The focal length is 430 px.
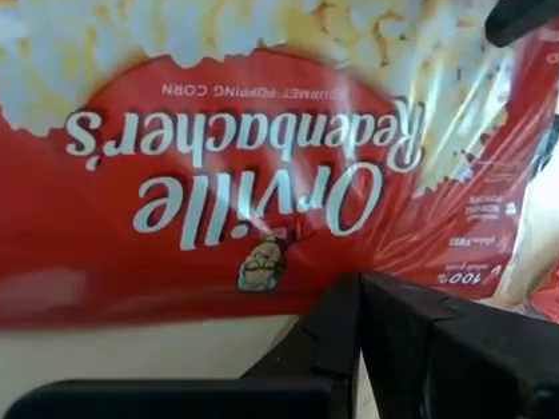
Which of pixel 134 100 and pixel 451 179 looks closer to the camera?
pixel 134 100

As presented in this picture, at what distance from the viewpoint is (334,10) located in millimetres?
98

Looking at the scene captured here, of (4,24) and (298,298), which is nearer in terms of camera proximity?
(4,24)

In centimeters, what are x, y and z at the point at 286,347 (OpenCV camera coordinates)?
(0.1, 2.2, 6.7)

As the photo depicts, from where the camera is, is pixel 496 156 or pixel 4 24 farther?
pixel 496 156

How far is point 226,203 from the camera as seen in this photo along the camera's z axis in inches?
3.77

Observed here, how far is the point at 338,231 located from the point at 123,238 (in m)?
0.048

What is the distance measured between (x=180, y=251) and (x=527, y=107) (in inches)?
4.15

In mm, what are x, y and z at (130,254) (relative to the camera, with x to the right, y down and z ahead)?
(-30, 9, 90)

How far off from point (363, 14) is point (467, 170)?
0.167 feet

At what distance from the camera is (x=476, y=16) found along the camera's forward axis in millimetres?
111

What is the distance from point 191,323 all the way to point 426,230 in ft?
0.211

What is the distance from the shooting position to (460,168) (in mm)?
117

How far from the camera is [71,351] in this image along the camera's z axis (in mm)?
89

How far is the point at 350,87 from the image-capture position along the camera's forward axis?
0.102 metres

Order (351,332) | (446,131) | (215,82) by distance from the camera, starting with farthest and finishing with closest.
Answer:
(446,131), (215,82), (351,332)

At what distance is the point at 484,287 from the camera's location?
121 mm

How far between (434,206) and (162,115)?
72 millimetres

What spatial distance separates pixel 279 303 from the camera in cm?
10.1

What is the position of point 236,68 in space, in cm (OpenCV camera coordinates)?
(-0.9, -3.0, 9.4)

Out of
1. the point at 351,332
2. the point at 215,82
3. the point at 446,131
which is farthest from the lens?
the point at 446,131

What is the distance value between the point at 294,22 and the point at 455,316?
7.0 cm

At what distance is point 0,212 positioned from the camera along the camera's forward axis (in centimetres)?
8.3
